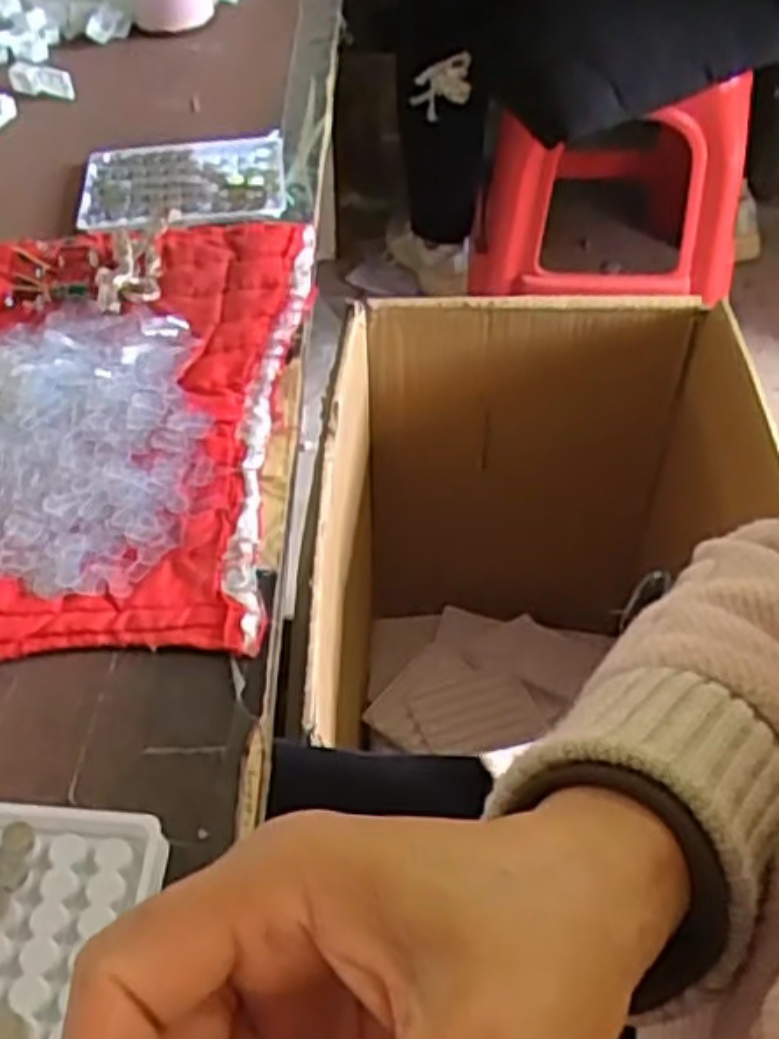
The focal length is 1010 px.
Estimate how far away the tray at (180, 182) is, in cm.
65.8
